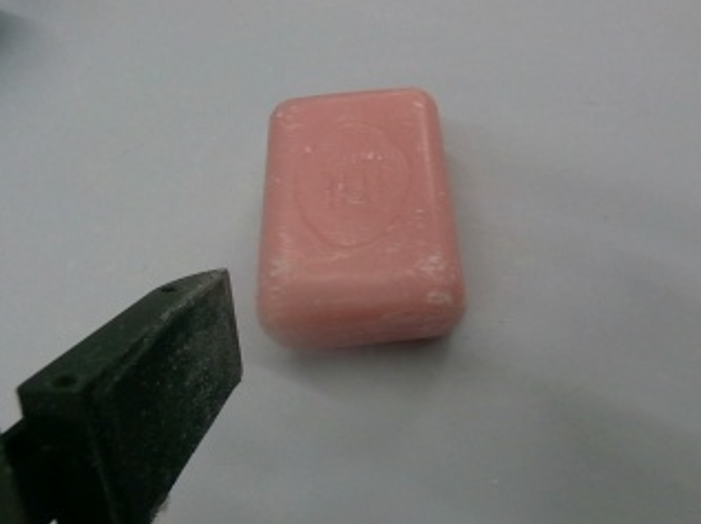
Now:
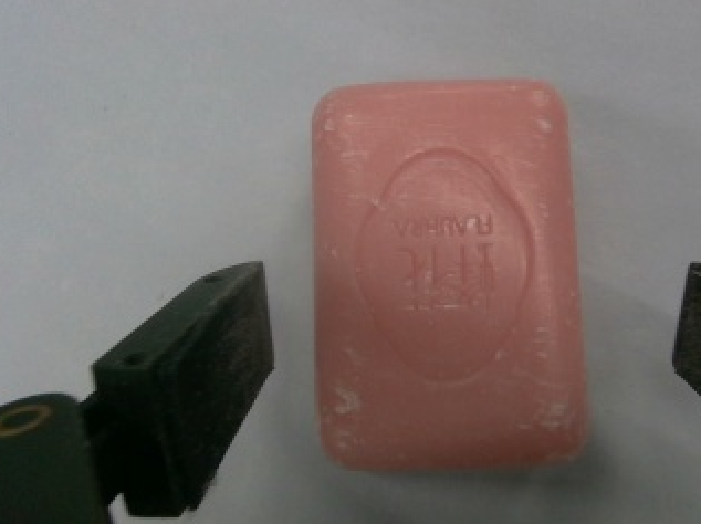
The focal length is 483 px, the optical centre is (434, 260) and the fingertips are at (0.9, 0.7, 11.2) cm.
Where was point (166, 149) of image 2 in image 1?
[167, 172]
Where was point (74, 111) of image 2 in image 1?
[102, 155]
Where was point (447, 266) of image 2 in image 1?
[353, 180]
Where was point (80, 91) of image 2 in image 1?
[110, 143]
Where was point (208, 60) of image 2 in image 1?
[205, 120]
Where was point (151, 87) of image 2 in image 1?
[161, 137]
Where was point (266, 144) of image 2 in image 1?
[241, 165]
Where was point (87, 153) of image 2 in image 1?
[107, 179]
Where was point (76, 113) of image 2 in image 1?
[104, 156]
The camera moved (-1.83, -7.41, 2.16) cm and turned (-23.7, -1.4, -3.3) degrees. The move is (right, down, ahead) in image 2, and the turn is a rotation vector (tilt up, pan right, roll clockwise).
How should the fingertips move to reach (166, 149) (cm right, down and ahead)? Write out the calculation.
Match in image 1: (167, 172)
Lens distortion: small
Corrected for the turn = (167, 172) rotated by (23.7, 1.4, 3.3) degrees = (145, -82)
Shift in y = -82 - 149 = -231 px
Pixels from centre = -82 - 260 = -342 px
Depth = (focal length × move down - pixels from centre × move ahead) / shift = (483 × (-7.41) - (-342) × 2.16) / (-231) = (-3579.03 - (-738.72)) / (-231) = -2840.31 / (-231) = 12.3 cm
Right of the camera = (x - centre x) × depth / focal length = (166 - 434) × 12.3 / 483 = -6.8 cm
Down from the camera = (y - centre y) × depth / focal length = (149 - 260) × 12.3 / 483 = -2.8 cm
From the fingertips = (right, down, depth) - fingertips = (-6.8, -2.8, 12.3) - (0.9, 0.7, 11.2) = (-7.7, -3.5, 1.1) cm
Is that point where the fingertips would close? no
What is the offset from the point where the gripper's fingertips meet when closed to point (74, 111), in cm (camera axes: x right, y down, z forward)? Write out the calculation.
Match in image 1: (102, 155)
Lens distortion: small
Corrected for the turn = (102, 155) rotated by (23.7, 1.4, 3.3) degrees = (65, -111)
Shift in y = -111 - 111 = -222 px
Pixels from centre = -111 - 260 = -371 px
Depth = (focal length × move down - pixels from centre × move ahead) / shift = (483 × (-7.41) - (-371) × 2.16) / (-222) = (-3579.03 - (-801.36)) / (-222) = -2777.67 / (-222) = 12.5 cm
Right of the camera ≈ -9.5 cm
Down from the camera ≈ -3.9 cm
From the fingertips = (right, down, depth) - fingertips = (-9.5, -3.9, 12.5) - (0.9, 0.7, 11.2) = (-10.4, -4.6, 1.3) cm
Is that point where the fingertips would close? no
